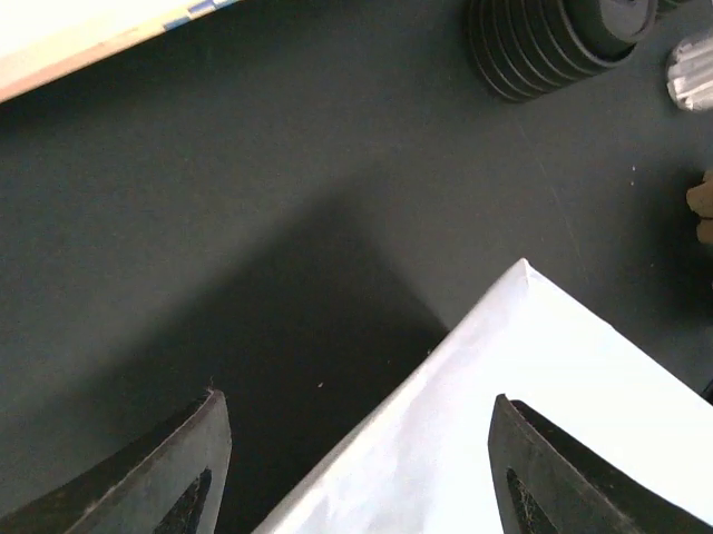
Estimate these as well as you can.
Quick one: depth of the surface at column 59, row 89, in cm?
19.2
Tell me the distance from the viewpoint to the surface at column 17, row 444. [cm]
18.6
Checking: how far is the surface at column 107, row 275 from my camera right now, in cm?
20.2
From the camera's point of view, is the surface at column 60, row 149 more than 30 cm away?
no
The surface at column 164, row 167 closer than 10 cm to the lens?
no
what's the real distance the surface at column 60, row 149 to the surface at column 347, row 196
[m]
0.143
